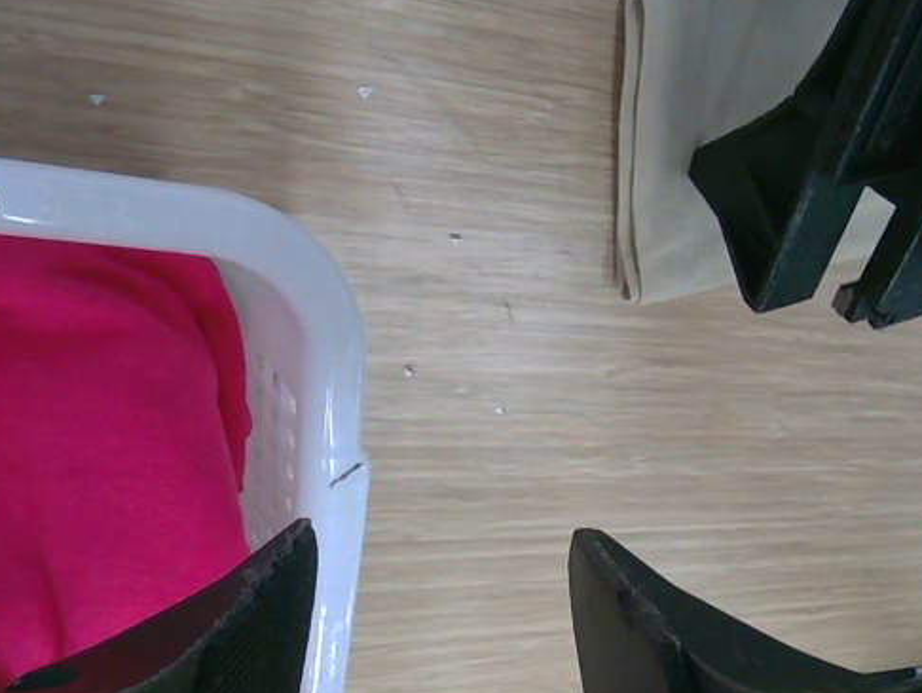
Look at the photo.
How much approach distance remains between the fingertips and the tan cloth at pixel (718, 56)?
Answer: 7.9in
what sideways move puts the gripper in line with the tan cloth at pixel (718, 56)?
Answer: right 3.8in
